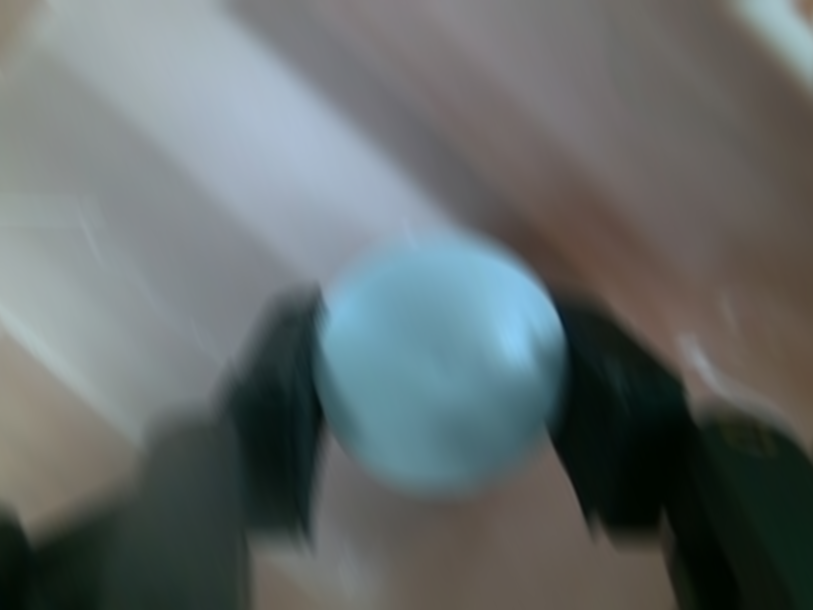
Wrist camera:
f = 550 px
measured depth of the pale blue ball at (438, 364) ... 85 mm.
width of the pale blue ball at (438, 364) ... 40 mm.
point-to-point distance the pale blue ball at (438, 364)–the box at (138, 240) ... 130 mm.
